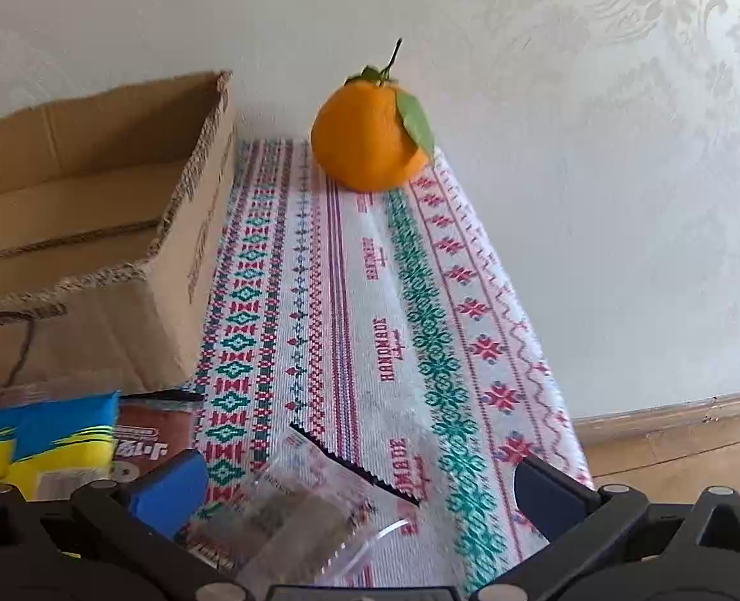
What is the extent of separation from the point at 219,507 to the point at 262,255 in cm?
15.9

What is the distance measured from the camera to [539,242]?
50.8 centimetres

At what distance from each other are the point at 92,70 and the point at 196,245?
0.275 m

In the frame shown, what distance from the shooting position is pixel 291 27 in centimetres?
34.2

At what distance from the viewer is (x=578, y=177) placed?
0.459 m

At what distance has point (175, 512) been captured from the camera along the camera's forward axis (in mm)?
101

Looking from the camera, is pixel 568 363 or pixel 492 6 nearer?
pixel 492 6

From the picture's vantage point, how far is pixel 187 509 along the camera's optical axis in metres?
0.107

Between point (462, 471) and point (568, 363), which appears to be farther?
point (568, 363)

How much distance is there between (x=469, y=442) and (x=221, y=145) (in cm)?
21.8

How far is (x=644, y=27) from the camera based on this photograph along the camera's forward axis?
13.89 inches

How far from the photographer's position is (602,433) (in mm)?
811

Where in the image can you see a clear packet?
(301, 516)

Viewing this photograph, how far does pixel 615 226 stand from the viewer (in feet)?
1.652

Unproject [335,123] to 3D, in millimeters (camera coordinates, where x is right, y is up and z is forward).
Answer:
(-23, 122, 313)

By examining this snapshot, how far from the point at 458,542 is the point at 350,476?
48 millimetres

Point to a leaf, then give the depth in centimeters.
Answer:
(415, 124), 30.6 centimeters

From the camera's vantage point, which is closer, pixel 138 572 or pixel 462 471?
pixel 138 572

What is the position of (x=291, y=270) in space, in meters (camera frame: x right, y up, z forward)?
(-0.045, 0.017, 0.269)
